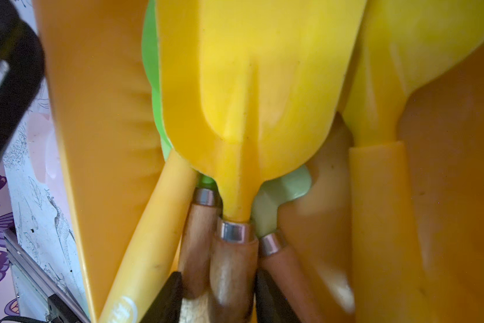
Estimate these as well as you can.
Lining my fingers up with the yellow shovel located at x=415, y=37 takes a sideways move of 6cm to the right.
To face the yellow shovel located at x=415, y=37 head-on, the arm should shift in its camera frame up.
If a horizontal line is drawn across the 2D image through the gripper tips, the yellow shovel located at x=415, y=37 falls above it.
